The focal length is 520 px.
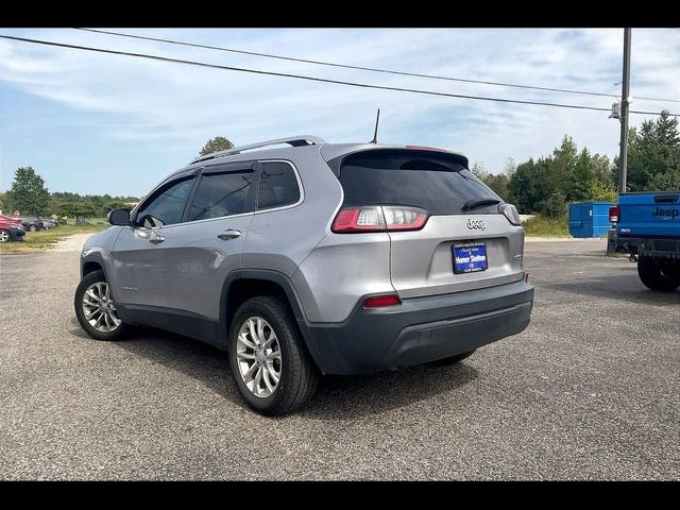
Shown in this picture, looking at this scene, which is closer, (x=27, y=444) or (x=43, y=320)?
(x=27, y=444)

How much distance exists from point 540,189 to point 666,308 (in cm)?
6027

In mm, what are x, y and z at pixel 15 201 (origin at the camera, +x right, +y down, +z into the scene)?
(-45150, -7463, 71750)

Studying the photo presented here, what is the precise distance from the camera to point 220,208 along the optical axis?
13.0ft

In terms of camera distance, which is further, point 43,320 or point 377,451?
point 43,320

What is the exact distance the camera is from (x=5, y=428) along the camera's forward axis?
126 inches

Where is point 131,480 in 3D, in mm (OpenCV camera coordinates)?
(-1048, 1134, 2590)

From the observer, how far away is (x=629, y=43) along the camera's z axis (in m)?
17.8

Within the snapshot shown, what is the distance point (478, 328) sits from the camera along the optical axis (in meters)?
3.27

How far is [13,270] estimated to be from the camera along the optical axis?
13.3 meters

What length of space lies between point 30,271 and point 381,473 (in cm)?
1318

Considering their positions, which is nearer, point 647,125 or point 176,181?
point 176,181

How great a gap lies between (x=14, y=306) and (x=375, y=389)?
646 centimetres

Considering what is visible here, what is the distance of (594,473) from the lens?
8.58 feet

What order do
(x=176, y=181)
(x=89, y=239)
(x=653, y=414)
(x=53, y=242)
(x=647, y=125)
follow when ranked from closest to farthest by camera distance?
(x=653, y=414) < (x=176, y=181) < (x=89, y=239) < (x=53, y=242) < (x=647, y=125)

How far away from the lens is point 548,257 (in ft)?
53.2

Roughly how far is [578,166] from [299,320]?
71.4 meters

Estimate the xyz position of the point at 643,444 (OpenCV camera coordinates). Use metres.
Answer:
(1.73, 1.08, 2.94)

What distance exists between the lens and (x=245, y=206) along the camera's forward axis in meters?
3.71

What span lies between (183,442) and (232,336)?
0.83 meters

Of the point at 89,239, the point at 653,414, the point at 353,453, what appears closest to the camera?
the point at 353,453

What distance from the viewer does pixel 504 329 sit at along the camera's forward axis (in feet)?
11.4

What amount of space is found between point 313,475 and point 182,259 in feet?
7.24
